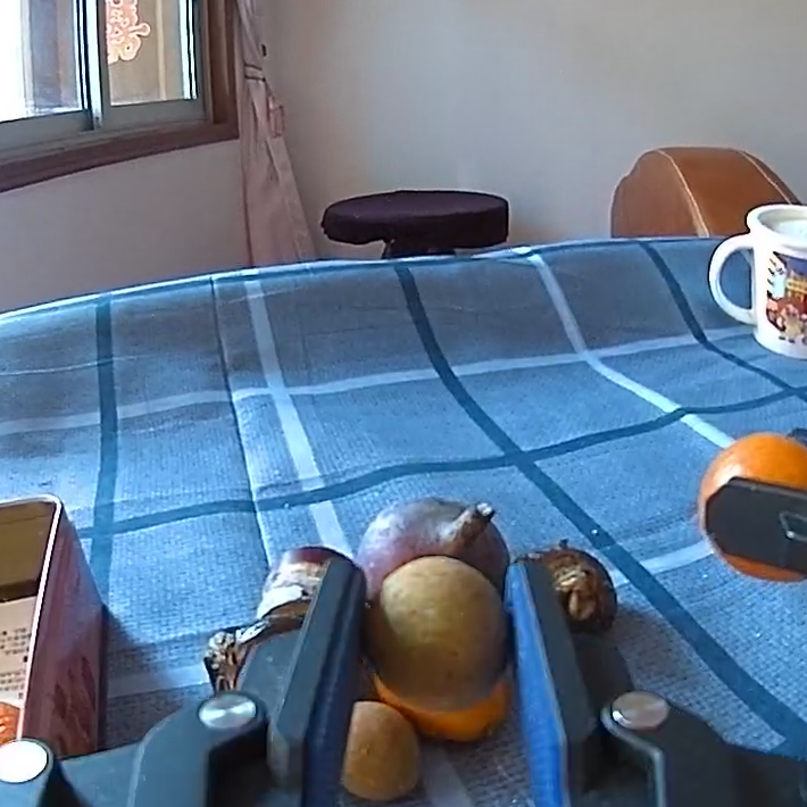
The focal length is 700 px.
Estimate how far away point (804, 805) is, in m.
0.061
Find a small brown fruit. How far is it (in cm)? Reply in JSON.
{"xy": [439, 613], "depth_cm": 10.5}
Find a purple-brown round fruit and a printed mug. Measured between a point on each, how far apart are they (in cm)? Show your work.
Purple-brown round fruit: at (426, 526), depth ~ 21.7 cm
Printed mug: at (805, 249), depth ~ 42.1 cm
Gap in the image plane ~ 29.5 cm
Depth gap = 42.1 - 21.7 = 20.4 cm
Straight-line distance = sqrt(gap in the image plane**2 + depth gap**2) = sqrt(29.5**2 + 20.4**2) = 35.9 cm
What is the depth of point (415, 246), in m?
2.086
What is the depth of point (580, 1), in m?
2.129
